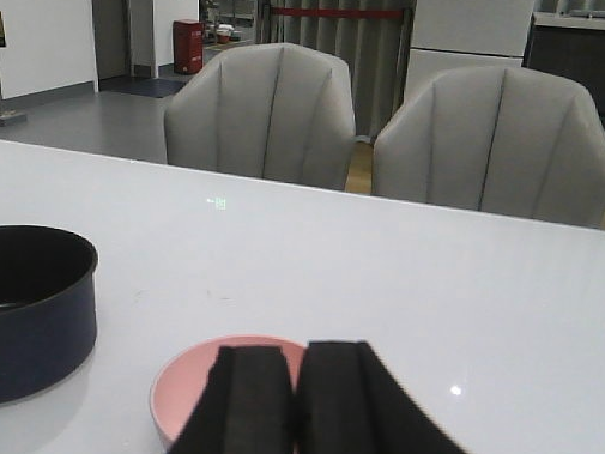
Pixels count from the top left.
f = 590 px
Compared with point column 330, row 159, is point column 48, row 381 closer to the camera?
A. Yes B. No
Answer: A
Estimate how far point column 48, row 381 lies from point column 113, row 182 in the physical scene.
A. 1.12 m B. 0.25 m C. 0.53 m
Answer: C
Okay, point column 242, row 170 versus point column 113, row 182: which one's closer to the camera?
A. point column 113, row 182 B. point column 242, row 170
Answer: A
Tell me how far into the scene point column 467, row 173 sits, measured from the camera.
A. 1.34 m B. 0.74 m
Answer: A
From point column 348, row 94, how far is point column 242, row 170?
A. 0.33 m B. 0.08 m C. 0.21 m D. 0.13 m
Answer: A
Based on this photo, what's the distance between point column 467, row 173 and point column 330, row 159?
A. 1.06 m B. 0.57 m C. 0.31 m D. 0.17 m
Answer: C
